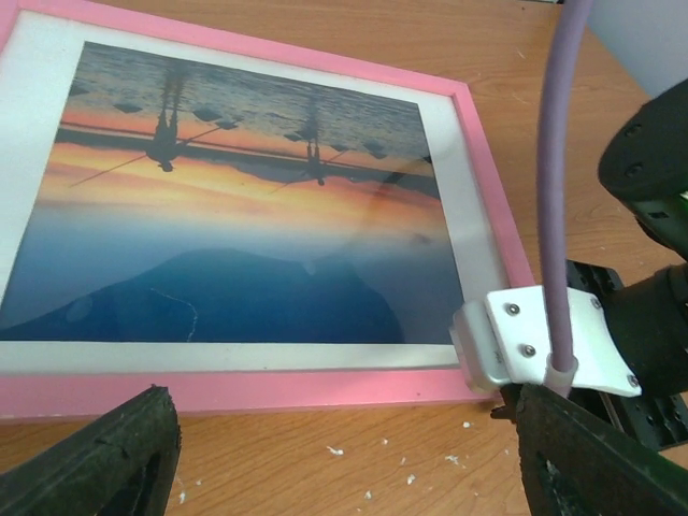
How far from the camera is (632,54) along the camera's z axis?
2.217ft

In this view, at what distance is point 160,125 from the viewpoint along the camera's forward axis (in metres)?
0.336

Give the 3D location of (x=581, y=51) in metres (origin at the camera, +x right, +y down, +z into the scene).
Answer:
(0.367, -0.318, 0.634)

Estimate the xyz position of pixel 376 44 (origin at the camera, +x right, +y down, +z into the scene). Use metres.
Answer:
(0.042, -0.247, 0.482)

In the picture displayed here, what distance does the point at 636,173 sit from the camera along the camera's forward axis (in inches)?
6.03

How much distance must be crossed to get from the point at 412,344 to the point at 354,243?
0.291 feet

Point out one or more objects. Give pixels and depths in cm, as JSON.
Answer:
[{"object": "orange-and-blue sunset", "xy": [247, 215], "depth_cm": 31.4}]

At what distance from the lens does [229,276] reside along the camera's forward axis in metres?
0.288

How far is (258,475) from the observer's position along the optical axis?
9.44 inches

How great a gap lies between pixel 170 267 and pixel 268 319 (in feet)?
0.242

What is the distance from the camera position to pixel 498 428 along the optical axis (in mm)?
297

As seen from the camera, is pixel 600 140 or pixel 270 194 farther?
pixel 600 140

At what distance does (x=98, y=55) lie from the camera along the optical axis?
1.155 ft

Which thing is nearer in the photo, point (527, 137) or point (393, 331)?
point (393, 331)

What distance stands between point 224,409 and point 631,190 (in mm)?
229

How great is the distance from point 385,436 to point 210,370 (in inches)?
4.70

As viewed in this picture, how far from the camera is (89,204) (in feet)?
0.934

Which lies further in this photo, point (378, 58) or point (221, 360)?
point (378, 58)
